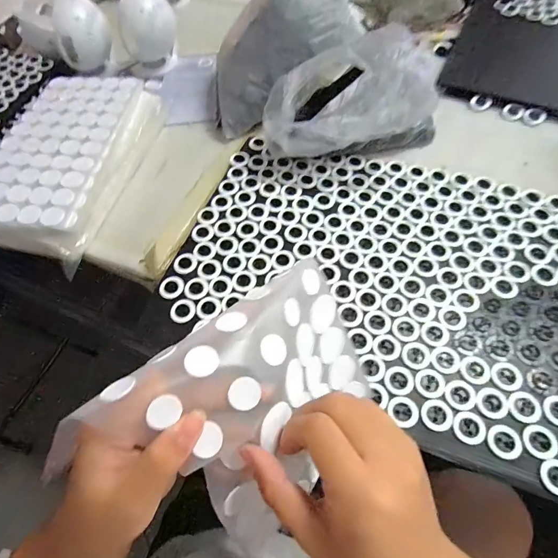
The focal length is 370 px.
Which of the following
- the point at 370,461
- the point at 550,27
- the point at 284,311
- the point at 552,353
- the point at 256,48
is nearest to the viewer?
the point at 370,461

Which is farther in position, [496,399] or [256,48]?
[256,48]

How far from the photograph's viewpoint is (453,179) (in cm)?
51.8

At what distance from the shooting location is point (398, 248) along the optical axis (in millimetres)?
464

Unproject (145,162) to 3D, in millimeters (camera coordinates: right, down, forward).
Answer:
(-207, -180, 559)

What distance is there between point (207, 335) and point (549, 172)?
0.555 meters

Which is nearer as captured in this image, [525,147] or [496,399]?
[496,399]

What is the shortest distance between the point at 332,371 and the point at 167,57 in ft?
2.257

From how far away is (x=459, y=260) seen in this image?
0.455 m

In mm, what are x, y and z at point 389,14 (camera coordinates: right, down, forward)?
(217, -520, 727)

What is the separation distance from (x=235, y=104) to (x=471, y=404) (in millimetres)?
498

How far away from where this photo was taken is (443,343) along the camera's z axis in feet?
1.323

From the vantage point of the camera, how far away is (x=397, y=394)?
378mm

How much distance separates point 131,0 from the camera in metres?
0.587

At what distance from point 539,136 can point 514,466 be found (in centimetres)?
47.6

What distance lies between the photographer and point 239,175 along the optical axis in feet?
1.745

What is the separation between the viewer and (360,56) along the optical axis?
0.419 metres

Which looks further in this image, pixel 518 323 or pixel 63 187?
pixel 63 187

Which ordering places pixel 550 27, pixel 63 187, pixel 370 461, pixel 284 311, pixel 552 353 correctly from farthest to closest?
pixel 550 27 → pixel 63 187 → pixel 552 353 → pixel 284 311 → pixel 370 461

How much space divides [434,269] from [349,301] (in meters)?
0.112

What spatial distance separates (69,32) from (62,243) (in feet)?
1.346

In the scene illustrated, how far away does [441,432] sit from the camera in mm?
359

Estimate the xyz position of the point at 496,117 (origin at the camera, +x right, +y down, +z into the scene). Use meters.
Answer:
(0.340, -0.254, 0.593)
